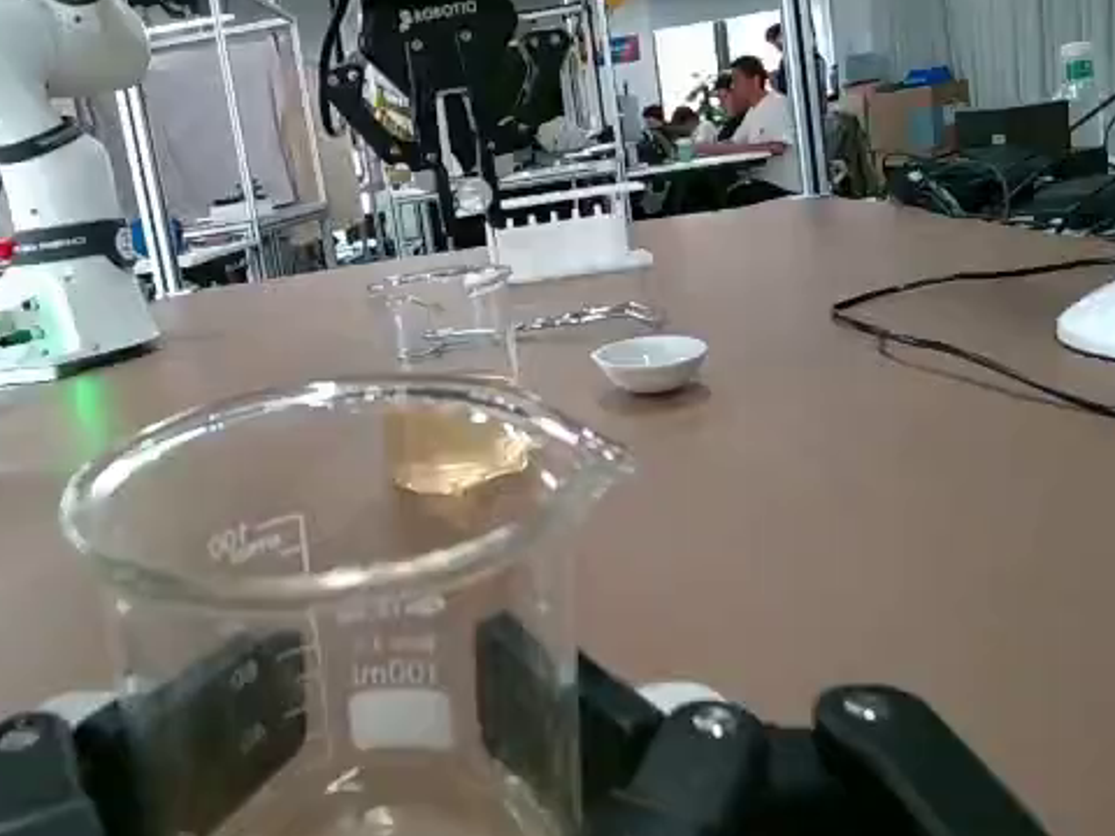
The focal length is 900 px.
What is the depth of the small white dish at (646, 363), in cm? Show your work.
Real size: about 6.1 cm
Edges: (595, 364), (700, 364)
Apparent size = 700 - 595 = 105 px
Depth = focal length * real size / apparent size = 900 * 6.1 / 105 = 52.3 cm
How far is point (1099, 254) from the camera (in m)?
0.732
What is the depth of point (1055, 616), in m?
0.261
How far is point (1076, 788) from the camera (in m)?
0.198
